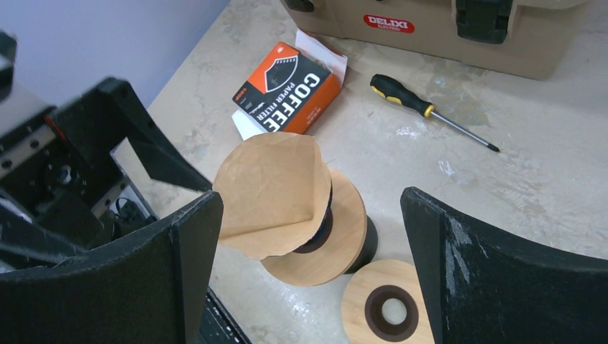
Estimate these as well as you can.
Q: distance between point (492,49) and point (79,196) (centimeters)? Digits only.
45.7
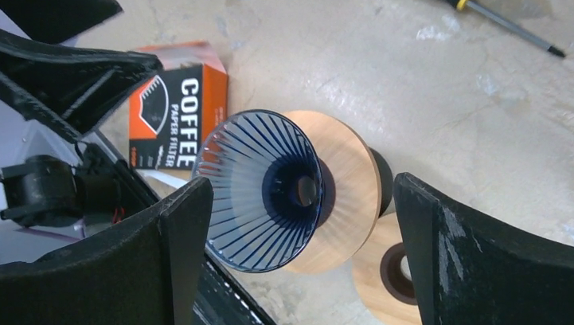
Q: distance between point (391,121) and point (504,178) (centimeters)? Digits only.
12.1
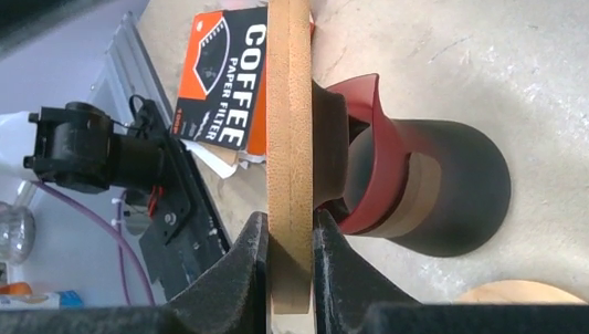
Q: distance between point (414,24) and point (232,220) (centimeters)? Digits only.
25.9
